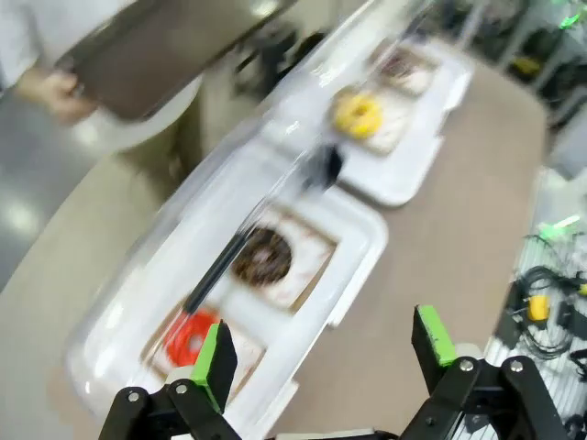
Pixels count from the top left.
Relative to the camera, the red donut @ (190, 338) sits at a depth of 43.2 centimeters.
Out of the spot at (48, 328) and the spot at (306, 313), closest to the camera is the spot at (306, 313).
The depth of the spot at (84, 297) is 132.2 centimeters.
The chocolate donut @ (263, 258) appears at a camera distance of 48.5 centimeters.
The depth of the spot at (490, 192) is 57.7 centimeters.
The depth at the spot at (29, 209) is 149.5 centimeters.
The distance from the chocolate donut @ (263, 258) to the red donut @ (190, 338) is 15.9 centimeters.
